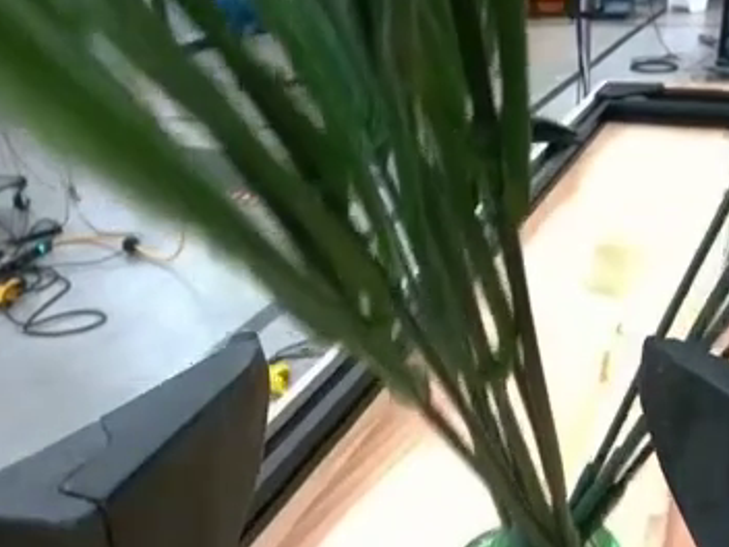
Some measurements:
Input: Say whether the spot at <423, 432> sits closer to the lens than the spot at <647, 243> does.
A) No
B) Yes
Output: B) Yes
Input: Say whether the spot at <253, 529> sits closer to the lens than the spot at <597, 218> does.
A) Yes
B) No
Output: A) Yes
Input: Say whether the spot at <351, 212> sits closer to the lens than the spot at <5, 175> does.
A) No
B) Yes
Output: B) Yes
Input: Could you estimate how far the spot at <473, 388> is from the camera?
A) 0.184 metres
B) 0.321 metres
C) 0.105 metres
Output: C) 0.105 metres
